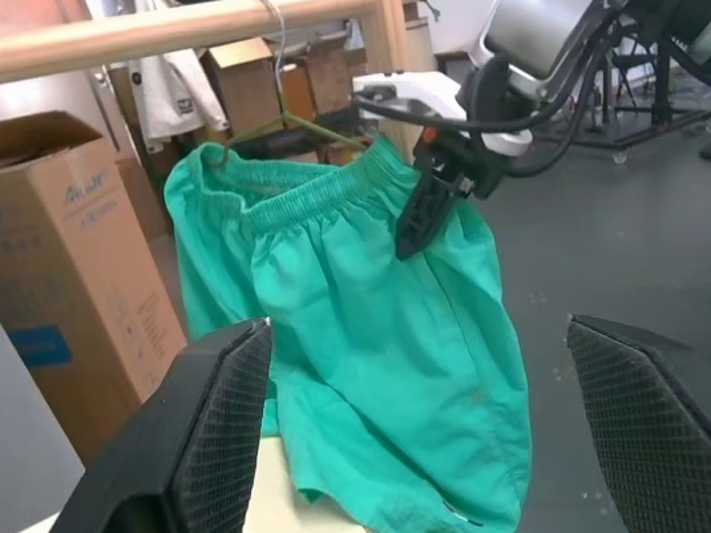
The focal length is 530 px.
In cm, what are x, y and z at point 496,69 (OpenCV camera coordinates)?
(8.5, -11.8, 31.4)

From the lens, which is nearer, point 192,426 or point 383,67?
point 192,426

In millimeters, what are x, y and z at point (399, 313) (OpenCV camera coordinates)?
(34, 36, 397)

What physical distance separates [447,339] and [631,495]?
312mm

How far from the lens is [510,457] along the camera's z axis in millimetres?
393

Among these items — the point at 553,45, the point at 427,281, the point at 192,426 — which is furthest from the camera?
the point at 427,281

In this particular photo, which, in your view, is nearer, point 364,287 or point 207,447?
point 207,447

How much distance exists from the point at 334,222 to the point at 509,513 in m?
0.256

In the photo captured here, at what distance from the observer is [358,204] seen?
1.318 feet

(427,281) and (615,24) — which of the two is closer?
(615,24)

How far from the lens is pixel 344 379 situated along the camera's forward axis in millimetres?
404

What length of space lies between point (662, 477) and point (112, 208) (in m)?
1.154

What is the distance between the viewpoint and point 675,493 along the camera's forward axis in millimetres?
68

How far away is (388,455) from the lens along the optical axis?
0.383 meters

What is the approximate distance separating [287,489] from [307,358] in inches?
3.89

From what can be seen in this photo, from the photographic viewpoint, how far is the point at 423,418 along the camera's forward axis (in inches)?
15.10

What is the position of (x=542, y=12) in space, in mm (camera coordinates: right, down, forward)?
(105, -142, 292)

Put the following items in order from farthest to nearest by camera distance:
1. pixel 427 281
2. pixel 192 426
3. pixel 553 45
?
pixel 427 281, pixel 553 45, pixel 192 426

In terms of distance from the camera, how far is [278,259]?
40.6 centimetres

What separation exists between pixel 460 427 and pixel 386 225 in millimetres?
161

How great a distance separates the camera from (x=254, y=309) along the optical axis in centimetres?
44.1

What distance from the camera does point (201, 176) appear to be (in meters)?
0.437

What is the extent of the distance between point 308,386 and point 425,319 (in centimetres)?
10.4
